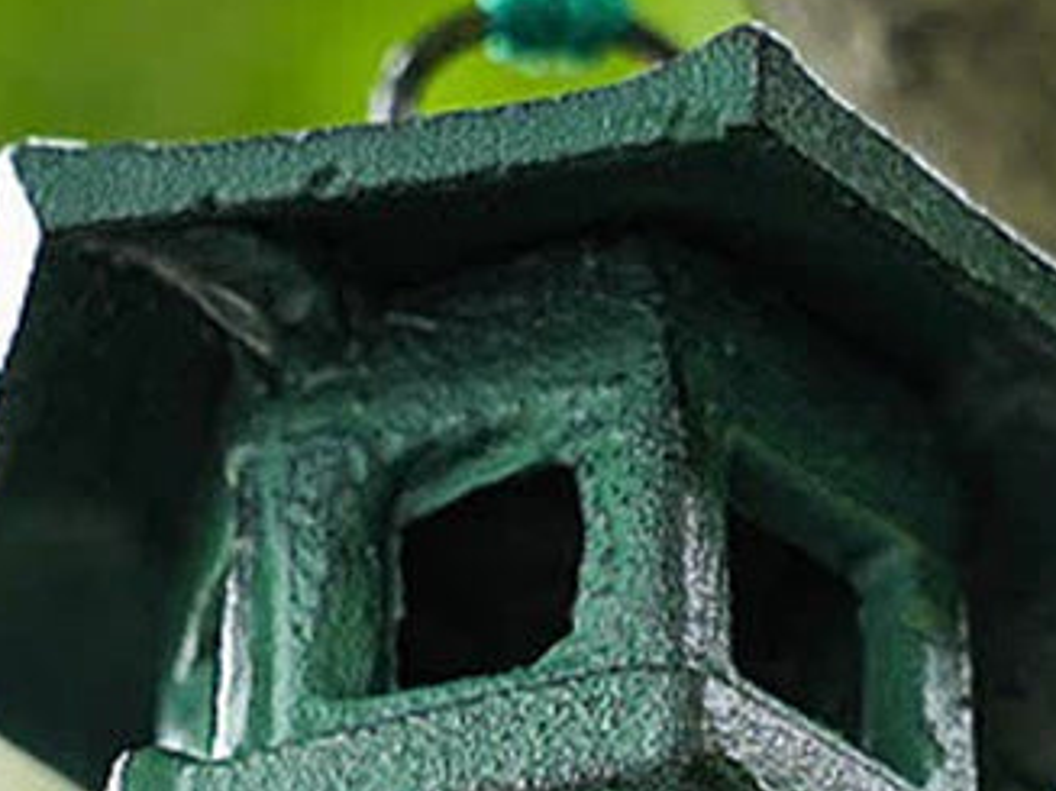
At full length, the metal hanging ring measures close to 1.5 cm.
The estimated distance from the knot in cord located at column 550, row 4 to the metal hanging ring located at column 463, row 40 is 0.5 cm.
